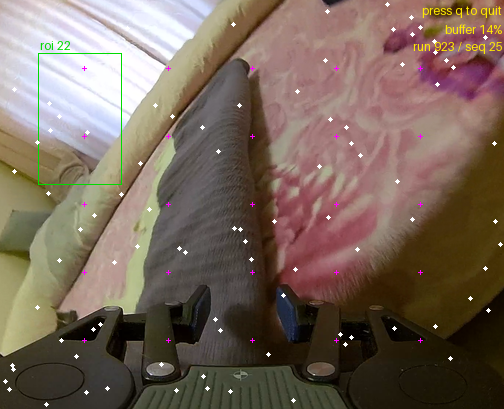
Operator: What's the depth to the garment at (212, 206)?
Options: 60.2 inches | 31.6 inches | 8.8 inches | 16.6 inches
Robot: 8.8 inches
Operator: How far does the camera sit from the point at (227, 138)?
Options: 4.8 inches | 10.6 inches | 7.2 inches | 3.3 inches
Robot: 10.6 inches
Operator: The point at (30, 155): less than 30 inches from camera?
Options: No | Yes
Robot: No
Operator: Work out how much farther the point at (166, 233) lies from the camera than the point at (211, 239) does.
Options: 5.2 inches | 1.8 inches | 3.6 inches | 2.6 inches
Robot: 2.6 inches
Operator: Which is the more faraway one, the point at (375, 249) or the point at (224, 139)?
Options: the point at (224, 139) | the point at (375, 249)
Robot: the point at (224, 139)
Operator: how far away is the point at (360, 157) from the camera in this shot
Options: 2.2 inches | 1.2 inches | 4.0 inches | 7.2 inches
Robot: 7.2 inches
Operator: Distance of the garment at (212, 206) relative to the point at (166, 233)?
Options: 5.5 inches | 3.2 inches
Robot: 3.2 inches
